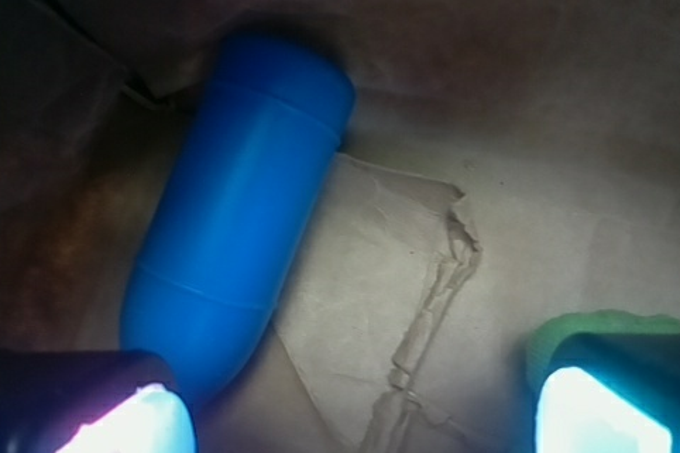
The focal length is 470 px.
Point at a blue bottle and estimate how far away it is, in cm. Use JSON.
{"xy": [264, 140], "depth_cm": 9.6}
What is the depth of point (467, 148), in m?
0.126
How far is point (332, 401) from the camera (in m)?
0.115
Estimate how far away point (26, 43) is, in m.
0.092
